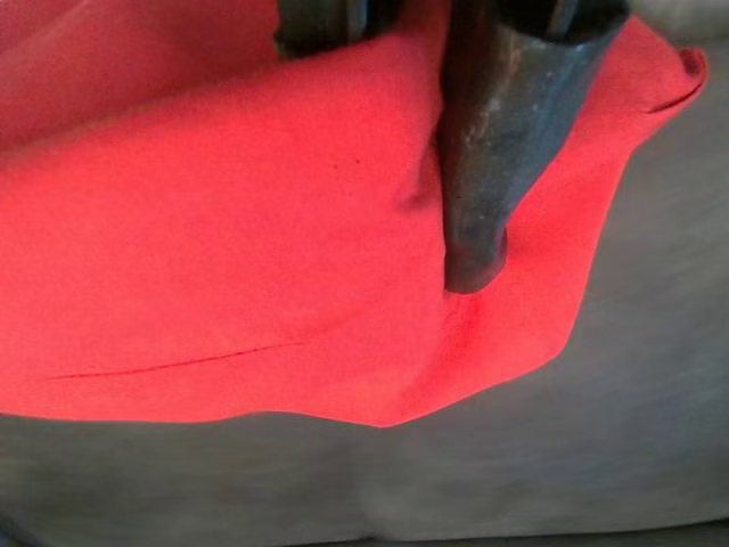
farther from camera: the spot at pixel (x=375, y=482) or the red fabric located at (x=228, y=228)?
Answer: The more distant is the spot at pixel (x=375, y=482).
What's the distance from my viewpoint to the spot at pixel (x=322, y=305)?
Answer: Maybe 0.068 m.
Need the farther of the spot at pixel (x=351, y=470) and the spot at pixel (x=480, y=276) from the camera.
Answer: The more distant is the spot at pixel (x=351, y=470).
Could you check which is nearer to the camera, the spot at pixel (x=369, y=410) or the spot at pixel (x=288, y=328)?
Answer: The spot at pixel (x=288, y=328) sits closer.
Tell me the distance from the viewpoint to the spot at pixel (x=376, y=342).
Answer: Close to 0.081 m.
